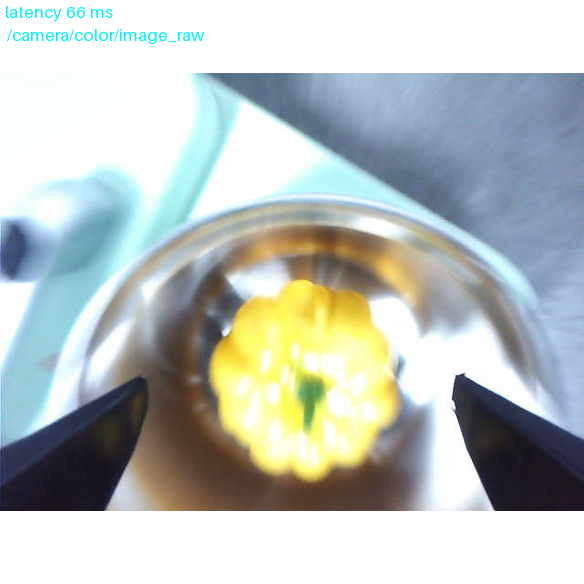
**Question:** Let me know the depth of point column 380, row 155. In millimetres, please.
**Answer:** 241 millimeters.

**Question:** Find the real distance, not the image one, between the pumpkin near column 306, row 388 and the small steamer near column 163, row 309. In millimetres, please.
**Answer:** 71 millimeters.

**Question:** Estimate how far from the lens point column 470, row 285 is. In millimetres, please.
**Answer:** 125 millimeters.

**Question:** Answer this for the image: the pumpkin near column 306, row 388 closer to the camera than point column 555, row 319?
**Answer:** Yes.

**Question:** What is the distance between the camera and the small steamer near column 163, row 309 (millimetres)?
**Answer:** 177 millimeters.

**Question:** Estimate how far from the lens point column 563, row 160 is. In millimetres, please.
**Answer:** 238 millimeters.

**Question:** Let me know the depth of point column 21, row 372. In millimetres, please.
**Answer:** 170 millimeters.

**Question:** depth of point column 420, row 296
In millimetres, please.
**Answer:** 172 millimeters.

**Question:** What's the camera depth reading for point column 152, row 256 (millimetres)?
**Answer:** 163 millimeters.

